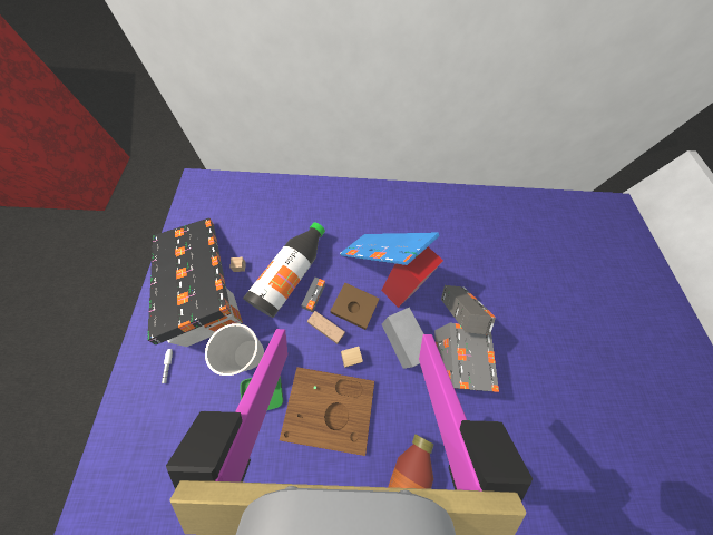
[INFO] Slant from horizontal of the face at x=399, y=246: 52 degrees
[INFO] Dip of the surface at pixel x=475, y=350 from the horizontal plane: 0 degrees
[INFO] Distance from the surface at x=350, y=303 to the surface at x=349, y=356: 9.9cm
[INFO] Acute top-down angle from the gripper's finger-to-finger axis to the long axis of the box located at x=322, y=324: 32 degrees
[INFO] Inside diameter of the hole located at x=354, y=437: 1.3cm
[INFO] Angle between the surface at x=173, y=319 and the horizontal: 18 degrees
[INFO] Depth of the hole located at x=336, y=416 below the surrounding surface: 1.2cm
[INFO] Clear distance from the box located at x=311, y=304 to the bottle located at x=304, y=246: 1.9cm
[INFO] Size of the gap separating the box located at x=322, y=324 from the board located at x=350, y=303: 1.6cm
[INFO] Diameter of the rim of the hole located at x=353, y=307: 2.3cm
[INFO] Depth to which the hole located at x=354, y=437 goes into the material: 0.6cm
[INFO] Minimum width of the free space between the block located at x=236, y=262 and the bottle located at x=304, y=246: 5.0cm
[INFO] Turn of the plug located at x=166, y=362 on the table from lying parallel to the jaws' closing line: 82 degrees
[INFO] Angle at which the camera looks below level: 66 degrees
